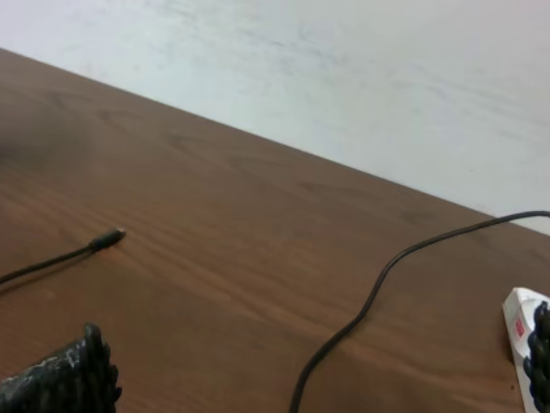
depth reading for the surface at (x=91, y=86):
68.3 cm
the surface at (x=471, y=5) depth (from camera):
47.3 cm
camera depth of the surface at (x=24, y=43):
72.5 cm
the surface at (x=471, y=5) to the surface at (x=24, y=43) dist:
68.8 cm
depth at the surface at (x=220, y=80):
61.9 cm
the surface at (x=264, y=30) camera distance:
56.5 cm
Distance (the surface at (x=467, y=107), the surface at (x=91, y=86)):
55.9 cm
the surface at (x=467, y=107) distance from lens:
52.1 cm
